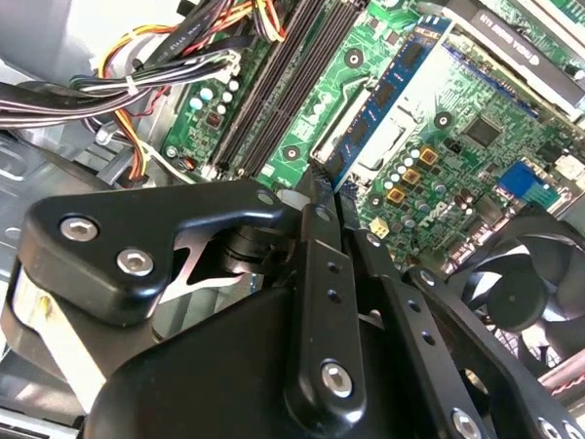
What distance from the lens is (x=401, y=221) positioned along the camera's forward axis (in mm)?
304

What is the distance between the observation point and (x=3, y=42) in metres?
0.251

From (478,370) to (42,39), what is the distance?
305mm

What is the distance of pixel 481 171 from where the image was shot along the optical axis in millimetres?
280

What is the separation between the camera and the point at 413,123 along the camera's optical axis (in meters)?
0.255

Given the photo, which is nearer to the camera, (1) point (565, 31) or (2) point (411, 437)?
(2) point (411, 437)

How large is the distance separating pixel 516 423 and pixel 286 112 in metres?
0.213

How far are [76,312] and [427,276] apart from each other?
96 millimetres

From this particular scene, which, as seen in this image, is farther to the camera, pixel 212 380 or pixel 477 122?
pixel 477 122

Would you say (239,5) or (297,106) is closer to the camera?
(239,5)

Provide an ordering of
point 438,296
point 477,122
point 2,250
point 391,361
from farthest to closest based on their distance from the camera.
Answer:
1. point 477,122
2. point 2,250
3. point 438,296
4. point 391,361

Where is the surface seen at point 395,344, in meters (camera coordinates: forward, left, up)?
(0.083, -0.022, -0.027)

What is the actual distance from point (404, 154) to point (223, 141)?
12.6cm

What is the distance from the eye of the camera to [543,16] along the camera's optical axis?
0.214 metres

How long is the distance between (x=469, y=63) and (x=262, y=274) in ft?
0.609

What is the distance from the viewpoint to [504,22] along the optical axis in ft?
0.543

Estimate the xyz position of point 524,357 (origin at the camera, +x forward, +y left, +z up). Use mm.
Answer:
(204, -124, -74)

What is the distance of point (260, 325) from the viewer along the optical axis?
7.6cm

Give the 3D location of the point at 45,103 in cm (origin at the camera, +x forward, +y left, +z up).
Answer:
(17.2, 11.1, 5.2)

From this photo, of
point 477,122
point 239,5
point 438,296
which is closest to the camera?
point 438,296

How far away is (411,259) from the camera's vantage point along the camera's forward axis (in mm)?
325

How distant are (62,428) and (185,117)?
0.633 ft

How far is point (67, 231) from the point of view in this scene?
0.070 meters
